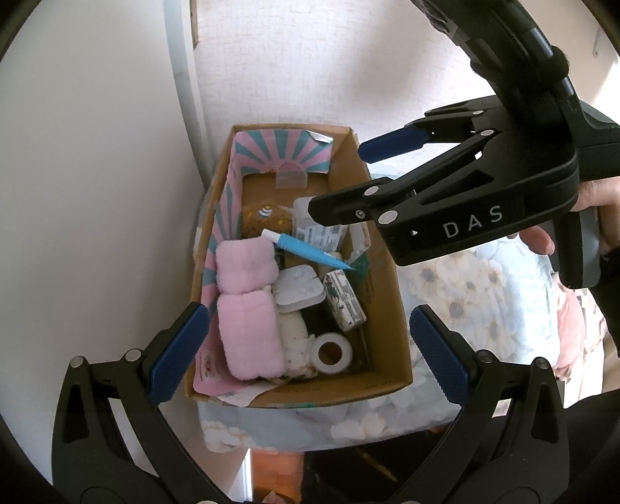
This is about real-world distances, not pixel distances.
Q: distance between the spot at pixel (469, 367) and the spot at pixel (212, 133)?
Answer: about 406mm
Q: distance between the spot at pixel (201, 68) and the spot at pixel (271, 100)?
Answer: about 119mm
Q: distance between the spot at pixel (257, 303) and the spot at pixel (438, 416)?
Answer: about 301mm
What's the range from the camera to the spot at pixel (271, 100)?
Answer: about 297mm
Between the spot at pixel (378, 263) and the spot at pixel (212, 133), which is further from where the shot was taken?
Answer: the spot at pixel (212, 133)
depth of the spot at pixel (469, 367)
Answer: about 59mm
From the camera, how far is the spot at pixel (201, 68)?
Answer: about 228mm
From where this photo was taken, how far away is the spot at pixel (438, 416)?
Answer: about 243mm
